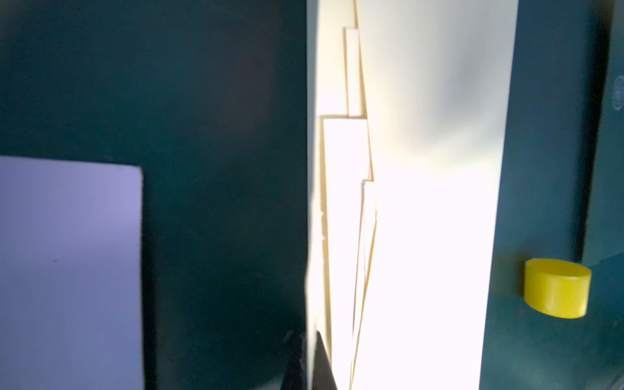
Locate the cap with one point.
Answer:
(557,288)

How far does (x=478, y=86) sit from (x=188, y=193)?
0.465 feet

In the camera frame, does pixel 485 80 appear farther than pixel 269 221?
Yes

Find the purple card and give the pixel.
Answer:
(67, 270)

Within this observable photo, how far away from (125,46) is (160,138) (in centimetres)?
2.7

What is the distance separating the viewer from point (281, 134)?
85 mm

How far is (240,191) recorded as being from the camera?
83 millimetres

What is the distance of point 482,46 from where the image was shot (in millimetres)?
107

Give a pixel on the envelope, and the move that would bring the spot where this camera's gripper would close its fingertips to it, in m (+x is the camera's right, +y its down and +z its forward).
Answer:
[422,236], offset (0.056, -0.037, 0.014)

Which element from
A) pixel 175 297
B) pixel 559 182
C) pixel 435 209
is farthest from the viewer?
pixel 559 182

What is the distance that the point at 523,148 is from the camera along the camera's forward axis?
12.6 centimetres

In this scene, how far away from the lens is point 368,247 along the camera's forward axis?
3.92 inches

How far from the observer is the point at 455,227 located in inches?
4.54

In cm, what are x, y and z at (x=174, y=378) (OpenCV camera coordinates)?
(-5.2, 6.1, 8.3)

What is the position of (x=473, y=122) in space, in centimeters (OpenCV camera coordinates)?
(8.4, -4.1, 11.1)

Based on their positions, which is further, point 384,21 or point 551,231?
point 551,231

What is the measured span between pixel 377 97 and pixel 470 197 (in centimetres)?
7.4

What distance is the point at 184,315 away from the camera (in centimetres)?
8.2

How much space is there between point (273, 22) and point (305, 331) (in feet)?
0.384

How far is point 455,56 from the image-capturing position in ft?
0.337
